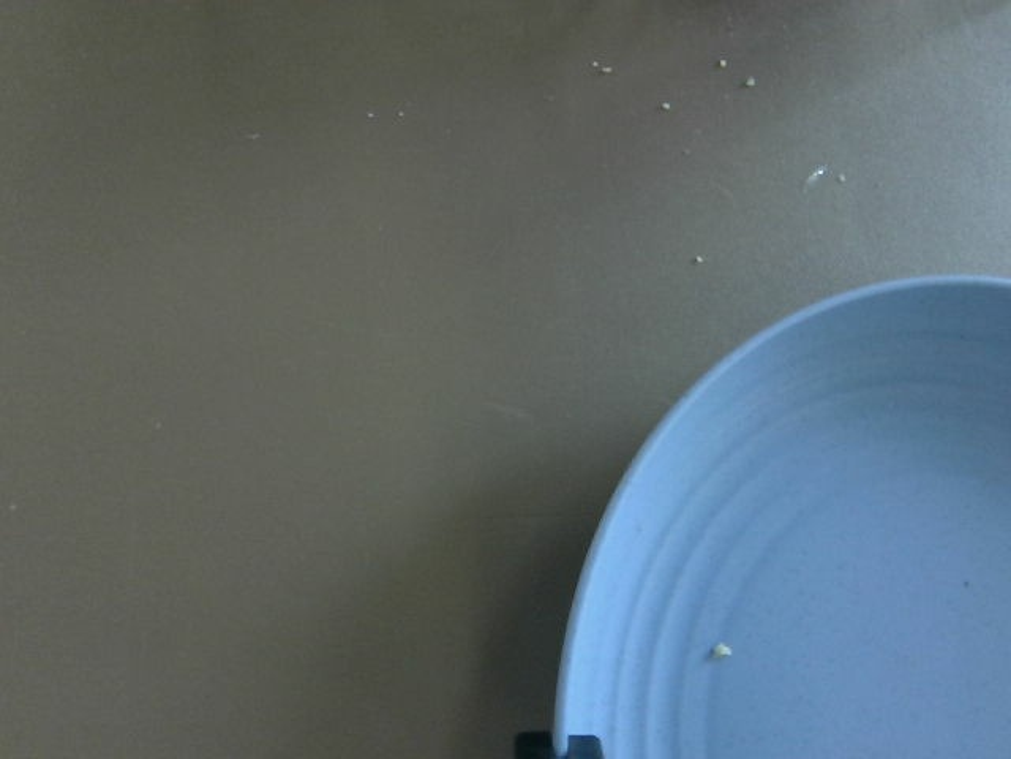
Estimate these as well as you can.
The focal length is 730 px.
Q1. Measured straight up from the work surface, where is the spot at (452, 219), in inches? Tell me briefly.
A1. Relative to the work surface, the height of the spot at (452, 219) is 0.0 inches.

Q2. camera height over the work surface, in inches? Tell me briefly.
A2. The camera is 7.3 inches above the work surface.

